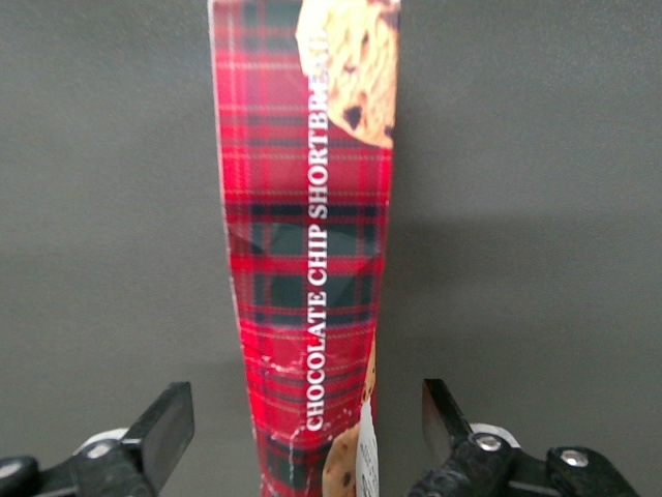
[request] In the hand cam, gripper up or down to aim squarely at the tartan red cookie box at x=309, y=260?
[reply] I'd say up.
[request] distance from camera to the tartan red cookie box?
[reply] The depth is 85 mm.
[request] What's the lateral misalignment of the tartan red cookie box relative to the jaws?
[reply] Best guess: 7 mm to the right.
